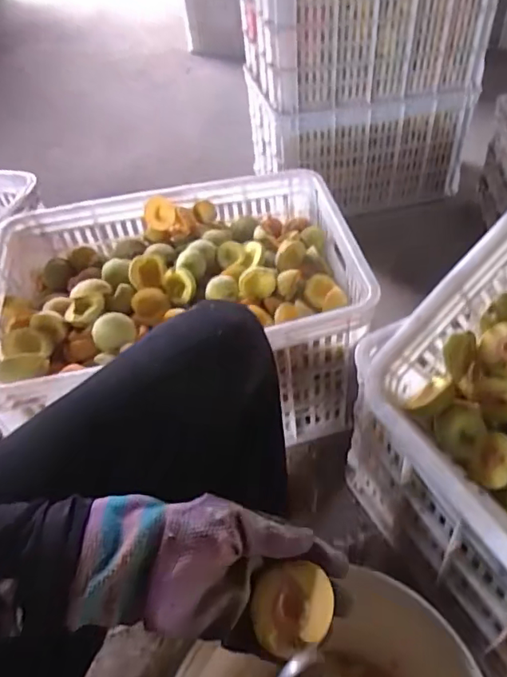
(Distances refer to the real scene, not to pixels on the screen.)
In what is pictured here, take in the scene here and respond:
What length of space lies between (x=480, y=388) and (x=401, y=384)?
0.250ft

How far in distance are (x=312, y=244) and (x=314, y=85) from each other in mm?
477

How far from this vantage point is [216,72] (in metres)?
2.321

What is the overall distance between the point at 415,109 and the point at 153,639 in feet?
3.698

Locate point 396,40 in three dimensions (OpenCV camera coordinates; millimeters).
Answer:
(307, -641, 976)

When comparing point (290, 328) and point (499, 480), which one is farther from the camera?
point (290, 328)

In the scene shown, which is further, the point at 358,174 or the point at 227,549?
the point at 358,174

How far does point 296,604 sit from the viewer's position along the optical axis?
0.344 meters

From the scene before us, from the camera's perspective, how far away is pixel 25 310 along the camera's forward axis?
30.53 inches

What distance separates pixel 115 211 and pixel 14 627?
0.663m

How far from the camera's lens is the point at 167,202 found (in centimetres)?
83.9

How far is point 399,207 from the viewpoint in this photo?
50.62 inches

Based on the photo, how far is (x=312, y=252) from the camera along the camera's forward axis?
807 millimetres

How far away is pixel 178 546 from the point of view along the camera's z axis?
33.3 centimetres

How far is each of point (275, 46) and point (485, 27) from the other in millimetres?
467

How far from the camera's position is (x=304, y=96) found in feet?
3.542

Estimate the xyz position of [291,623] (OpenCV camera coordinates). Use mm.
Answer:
(27, 179, 338)

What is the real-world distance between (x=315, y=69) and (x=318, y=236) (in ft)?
1.490

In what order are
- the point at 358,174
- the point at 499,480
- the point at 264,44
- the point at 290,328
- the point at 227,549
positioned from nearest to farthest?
the point at 227,549, the point at 499,480, the point at 290,328, the point at 264,44, the point at 358,174

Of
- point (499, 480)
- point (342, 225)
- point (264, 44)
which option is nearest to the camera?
point (499, 480)

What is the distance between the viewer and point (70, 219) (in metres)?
0.861

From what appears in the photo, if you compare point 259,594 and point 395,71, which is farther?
point 395,71

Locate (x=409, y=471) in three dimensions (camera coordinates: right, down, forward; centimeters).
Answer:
(17.8, 14.6, 55.7)
